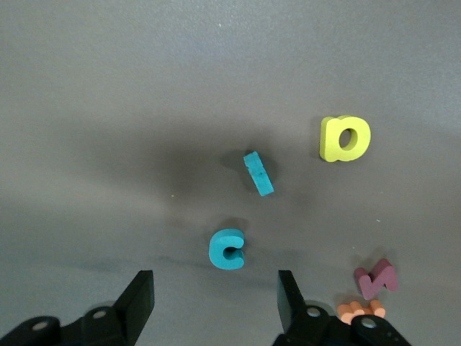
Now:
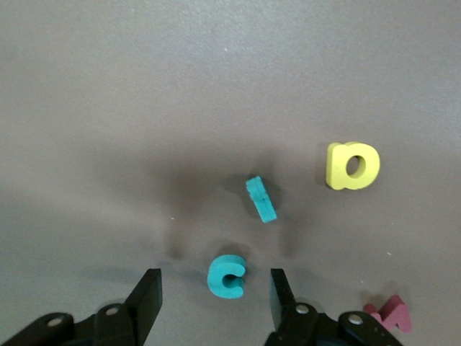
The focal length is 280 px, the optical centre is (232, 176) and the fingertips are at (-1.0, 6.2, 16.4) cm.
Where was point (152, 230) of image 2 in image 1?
[151, 208]
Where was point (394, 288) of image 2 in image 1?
[382, 252]
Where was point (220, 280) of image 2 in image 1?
[221, 253]
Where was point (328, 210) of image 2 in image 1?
[321, 182]
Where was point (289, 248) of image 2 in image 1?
[286, 219]
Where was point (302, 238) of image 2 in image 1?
[298, 209]
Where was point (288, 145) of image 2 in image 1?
[283, 120]
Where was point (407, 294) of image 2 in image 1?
[394, 257]
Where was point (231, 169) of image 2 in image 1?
[228, 145]
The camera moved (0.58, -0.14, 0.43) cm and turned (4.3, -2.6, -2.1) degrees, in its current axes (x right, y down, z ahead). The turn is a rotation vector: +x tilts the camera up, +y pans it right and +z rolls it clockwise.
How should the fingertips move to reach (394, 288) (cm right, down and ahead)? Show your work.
Match in image 1: (382, 252)
Lens distortion: small
Corrected for the turn = (382, 252) rotated by (-4.3, 2.6, 2.1) degrees = (399, 283)
Parallax in x = 399 - 394 = 5 px, too small to triangulate
Estimated depth: about 16.8 cm
Right of the camera = (x - centre x) * depth / focal length = (394 - 232) * 16.8 / 280 = 9.7 cm
Down from the camera = (y - centre y) * depth / focal length = (288 - 176) * 16.8 / 280 = 6.7 cm
From the fingertips = (right, down, depth) - fingertips = (9.7, 6.7, 16.8) - (-1.0, 6.2, 16.4) = (10.7, 0.5, 0.4) cm
Is that point where the fingertips would close? no
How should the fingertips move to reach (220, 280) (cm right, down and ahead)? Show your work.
Match in image 1: (221, 253)
Lens distortion: small
Corrected for the turn = (221, 253) rotated by (-4.3, 2.6, 2.1) degrees = (230, 276)
Parallax in x = 230 - 220 = 10 px
Pixels from centre = 230 - 232 = -2 px
Depth = (focal length * move right - pixels from centre * move ahead) / parallax = (280 * 0.58 - (-2) * 0.43) / 10 = (162.4 - (-0.86)) / 10 = 163.26 / 10 = 16.3 cm
Right of the camera = (x - centre x) * depth / focal length = (220 - 232) * 16.3 / 280 = -0.7 cm
Down from the camera = (y - centre y) * depth / focal length = (280 - 176) * 16.3 / 280 = 6.1 cm
From the fingertips = (right, down, depth) - fingertips = (-0.7, 6.1, 16.3) - (-1.0, 6.2, 16.4) = (0.3, -0.1, -0.1) cm
Is that point where the fingertips would close? yes
